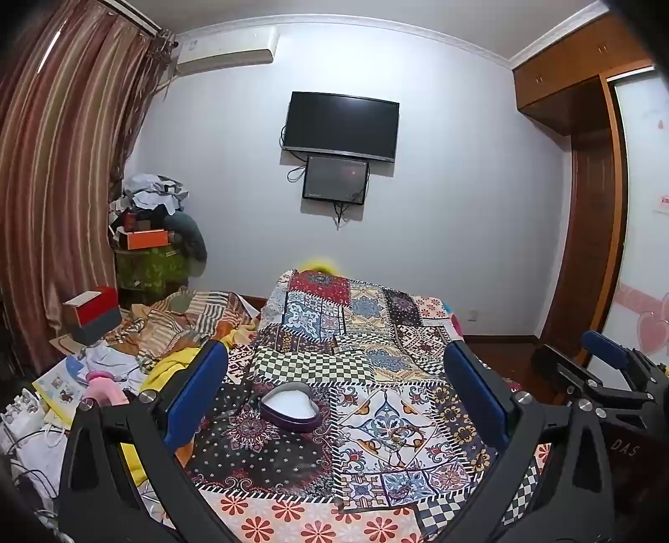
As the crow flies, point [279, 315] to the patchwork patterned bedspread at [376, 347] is 32.9 centimetres.
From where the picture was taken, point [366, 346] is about 68.5 centimetres away.
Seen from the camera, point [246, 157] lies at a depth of 159.3 centimetres.
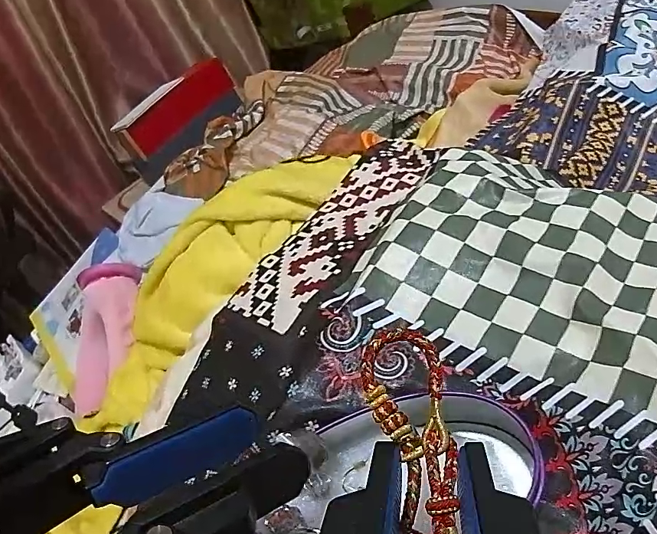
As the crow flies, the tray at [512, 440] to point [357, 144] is 54.9 centimetres.
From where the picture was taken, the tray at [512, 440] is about 14.4 centimetres away.
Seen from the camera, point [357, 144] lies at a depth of 64.3 centimetres.
